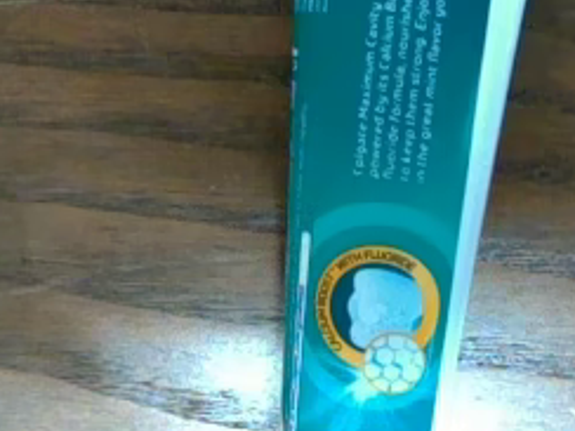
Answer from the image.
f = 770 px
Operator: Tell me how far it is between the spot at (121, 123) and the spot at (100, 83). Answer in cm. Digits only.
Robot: 0.6
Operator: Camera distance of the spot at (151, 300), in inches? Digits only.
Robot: 4.5
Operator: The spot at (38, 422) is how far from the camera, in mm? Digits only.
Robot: 121
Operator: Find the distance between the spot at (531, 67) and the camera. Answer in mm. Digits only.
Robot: 99
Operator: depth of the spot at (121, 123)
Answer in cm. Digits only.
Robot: 10.6
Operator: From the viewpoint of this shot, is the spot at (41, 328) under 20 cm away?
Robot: yes
